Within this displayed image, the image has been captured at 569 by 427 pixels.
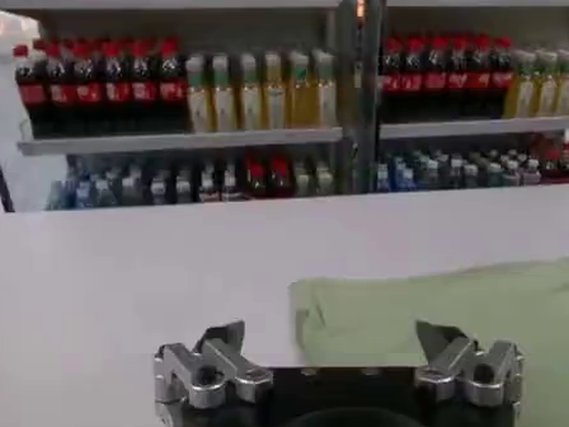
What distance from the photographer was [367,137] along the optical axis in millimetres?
1165

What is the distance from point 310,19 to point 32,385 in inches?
54.12

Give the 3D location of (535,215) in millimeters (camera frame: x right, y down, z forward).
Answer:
(303, 2, 488)

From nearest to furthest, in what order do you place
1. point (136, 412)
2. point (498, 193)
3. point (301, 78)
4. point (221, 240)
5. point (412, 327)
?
point (136, 412) < point (412, 327) < point (221, 240) < point (498, 193) < point (301, 78)

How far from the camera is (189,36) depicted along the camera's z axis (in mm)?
1385

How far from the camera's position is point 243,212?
518 mm

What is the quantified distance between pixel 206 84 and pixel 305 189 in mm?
415

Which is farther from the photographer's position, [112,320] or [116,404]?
[112,320]

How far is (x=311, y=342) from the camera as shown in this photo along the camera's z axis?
29.9 cm

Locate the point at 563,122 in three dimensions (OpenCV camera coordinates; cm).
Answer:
(88.2, -28.8, 127.9)

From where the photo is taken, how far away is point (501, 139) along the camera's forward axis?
152.9cm

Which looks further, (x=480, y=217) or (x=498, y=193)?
(x=498, y=193)

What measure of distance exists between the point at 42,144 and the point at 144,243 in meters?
0.907

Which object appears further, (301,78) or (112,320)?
(301,78)

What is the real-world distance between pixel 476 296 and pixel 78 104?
1149 mm

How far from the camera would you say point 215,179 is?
4.295 ft

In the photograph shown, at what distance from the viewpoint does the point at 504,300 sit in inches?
13.31

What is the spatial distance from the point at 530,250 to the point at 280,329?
277mm

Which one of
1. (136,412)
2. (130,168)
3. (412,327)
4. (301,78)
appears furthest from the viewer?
(130,168)

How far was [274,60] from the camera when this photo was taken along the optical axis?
3.912ft

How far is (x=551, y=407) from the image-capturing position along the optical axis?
239mm

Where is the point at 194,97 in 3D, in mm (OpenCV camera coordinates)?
(-246, -321, 1185)

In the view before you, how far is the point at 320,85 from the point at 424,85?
0.317 meters
